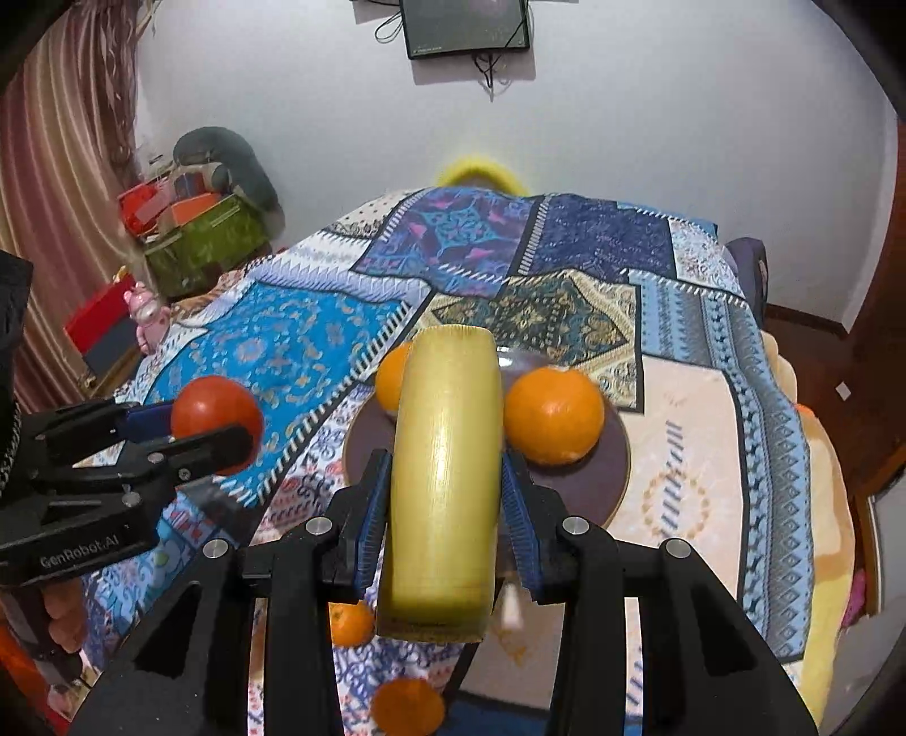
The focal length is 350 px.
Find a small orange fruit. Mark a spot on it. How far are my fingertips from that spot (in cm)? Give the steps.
Where the fingertips would meet: pixel (445, 471), depth ~ 12.9 cm
Small orange fruit: pixel (555, 407), depth ~ 20.0 cm
Ahead = object depth - fingertip depth = 20.0 - 12.9 = 7.1 cm
Right of the fingertips ~ 6.6 cm
Down from the fingertips ~ -1.7 cm
Straight-line distance = sqrt(ahead**2 + right**2 + down**2) = sqrt(7.1**2 + 6.6**2 + (-1.7)**2) = 9.8 cm
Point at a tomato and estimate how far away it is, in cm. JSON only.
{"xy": [212, 402], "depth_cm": 13.0}
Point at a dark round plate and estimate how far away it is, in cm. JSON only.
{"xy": [589, 486], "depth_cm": 19.9}
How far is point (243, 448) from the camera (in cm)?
12.8
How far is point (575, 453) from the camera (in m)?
0.199
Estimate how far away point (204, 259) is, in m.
1.108
